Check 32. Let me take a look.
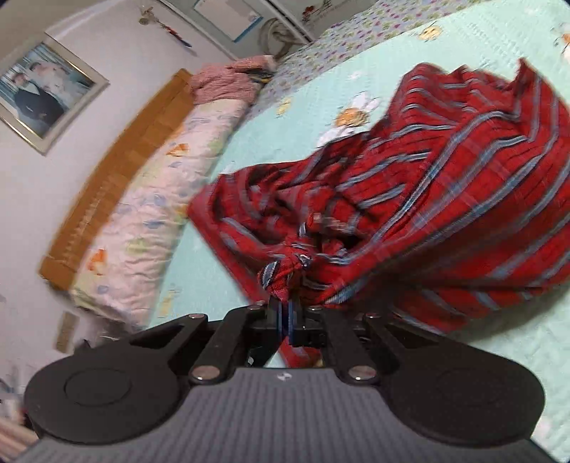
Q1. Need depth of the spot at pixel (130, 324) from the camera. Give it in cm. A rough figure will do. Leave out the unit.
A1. 75

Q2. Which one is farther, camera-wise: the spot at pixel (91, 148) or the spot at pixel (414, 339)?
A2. spot at pixel (91, 148)

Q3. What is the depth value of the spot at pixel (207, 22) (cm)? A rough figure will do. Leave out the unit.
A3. 181

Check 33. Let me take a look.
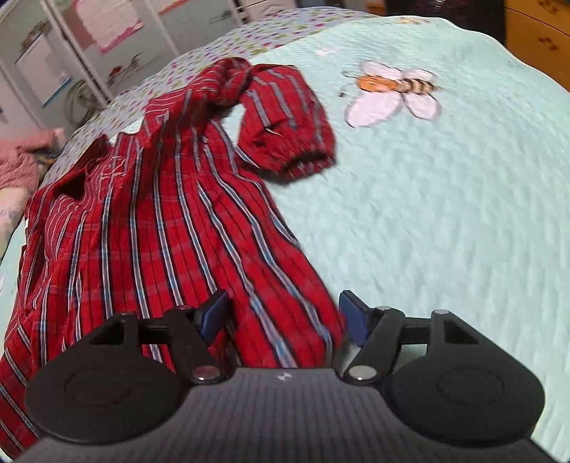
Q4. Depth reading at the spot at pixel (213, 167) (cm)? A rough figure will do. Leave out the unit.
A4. 24

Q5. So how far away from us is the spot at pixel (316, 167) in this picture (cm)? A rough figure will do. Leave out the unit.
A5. 21

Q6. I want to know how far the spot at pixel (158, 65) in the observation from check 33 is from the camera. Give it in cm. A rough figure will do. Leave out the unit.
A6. 154

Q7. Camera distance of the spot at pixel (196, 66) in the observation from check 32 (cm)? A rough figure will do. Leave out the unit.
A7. 186

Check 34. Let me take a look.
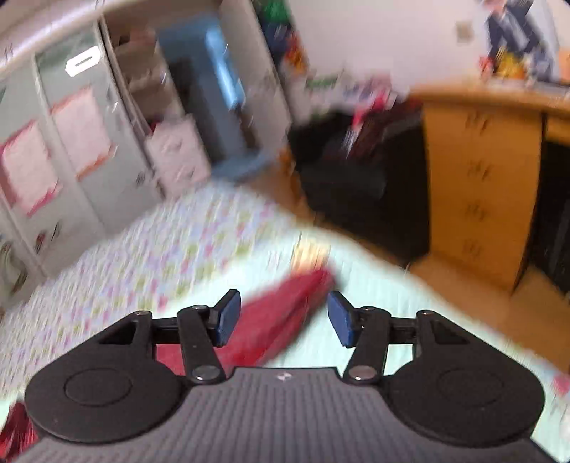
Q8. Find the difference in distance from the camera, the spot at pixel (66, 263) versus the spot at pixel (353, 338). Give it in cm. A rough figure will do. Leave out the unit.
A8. 131

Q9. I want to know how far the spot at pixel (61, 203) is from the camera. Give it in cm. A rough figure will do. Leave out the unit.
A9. 135

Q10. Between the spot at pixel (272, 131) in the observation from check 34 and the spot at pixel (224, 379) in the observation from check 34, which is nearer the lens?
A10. spot at pixel (224, 379) in the observation from check 34

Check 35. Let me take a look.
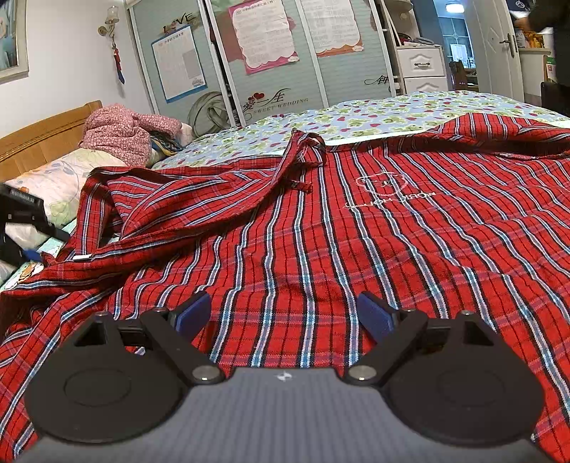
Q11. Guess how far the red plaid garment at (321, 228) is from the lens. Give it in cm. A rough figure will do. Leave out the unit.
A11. 20

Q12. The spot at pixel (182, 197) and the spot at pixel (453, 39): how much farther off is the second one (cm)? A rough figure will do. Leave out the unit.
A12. 204

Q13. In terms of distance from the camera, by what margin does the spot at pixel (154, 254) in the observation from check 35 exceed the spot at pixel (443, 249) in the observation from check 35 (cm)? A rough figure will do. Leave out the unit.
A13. 6

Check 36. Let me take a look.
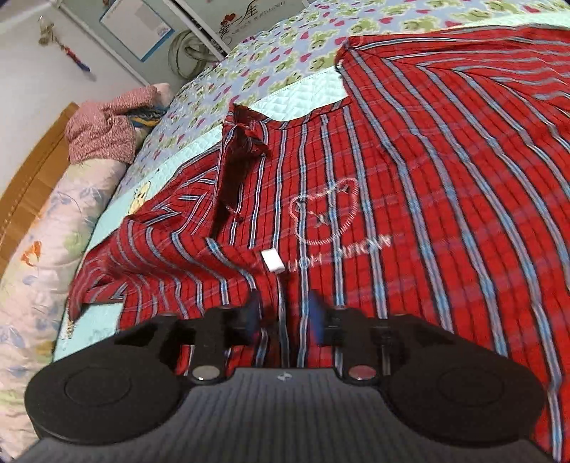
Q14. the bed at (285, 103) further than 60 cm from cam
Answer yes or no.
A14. no

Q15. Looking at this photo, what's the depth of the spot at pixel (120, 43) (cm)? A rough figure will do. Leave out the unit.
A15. 134

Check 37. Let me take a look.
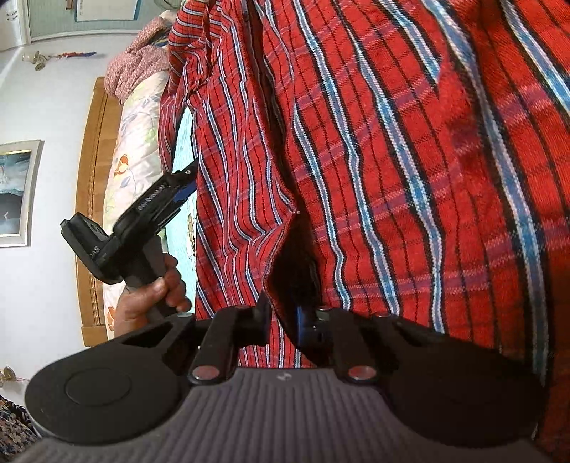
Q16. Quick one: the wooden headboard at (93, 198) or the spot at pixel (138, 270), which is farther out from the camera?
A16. wooden headboard at (93, 198)

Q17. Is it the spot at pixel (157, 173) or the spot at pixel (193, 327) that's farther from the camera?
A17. spot at pixel (157, 173)

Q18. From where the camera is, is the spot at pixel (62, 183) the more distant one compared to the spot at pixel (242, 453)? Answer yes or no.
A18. yes

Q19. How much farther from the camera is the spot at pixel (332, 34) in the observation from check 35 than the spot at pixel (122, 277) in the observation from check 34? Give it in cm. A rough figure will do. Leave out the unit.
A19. 55

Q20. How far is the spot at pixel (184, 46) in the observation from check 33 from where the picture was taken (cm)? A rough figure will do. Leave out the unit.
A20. 150

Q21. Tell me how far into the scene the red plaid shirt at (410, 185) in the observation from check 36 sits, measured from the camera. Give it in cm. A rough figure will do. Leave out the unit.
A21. 14

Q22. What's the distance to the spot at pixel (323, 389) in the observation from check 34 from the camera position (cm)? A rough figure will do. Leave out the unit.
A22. 5

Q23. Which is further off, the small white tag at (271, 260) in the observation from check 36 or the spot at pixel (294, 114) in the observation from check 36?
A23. spot at pixel (294, 114) in the observation from check 36

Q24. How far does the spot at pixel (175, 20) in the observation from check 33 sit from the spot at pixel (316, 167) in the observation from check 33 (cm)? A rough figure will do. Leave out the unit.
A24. 205

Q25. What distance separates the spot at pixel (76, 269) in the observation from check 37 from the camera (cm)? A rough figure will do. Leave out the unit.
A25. 107

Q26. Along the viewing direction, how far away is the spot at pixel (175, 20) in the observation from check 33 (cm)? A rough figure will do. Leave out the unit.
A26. 132

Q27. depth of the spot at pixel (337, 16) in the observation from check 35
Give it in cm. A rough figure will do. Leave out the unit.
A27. 141

